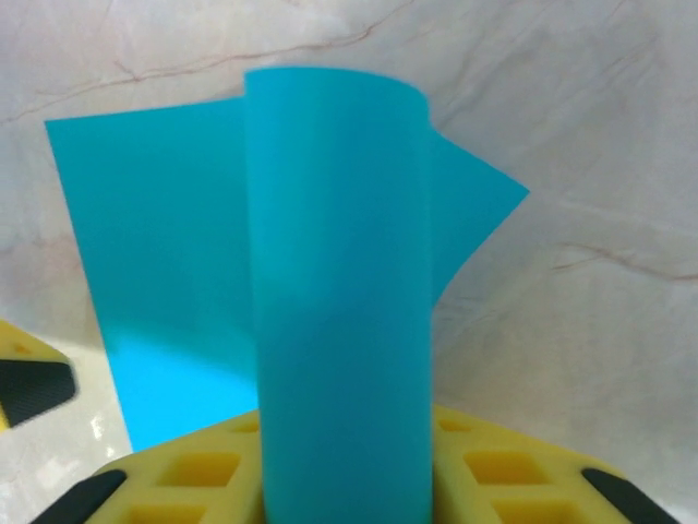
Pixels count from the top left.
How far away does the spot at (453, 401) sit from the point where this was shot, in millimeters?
97
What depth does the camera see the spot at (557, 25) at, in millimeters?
68
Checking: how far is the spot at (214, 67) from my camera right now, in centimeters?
9.4
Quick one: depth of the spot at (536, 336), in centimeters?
8.5
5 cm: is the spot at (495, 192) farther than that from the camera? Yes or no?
yes
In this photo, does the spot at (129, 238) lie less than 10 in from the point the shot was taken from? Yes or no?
yes
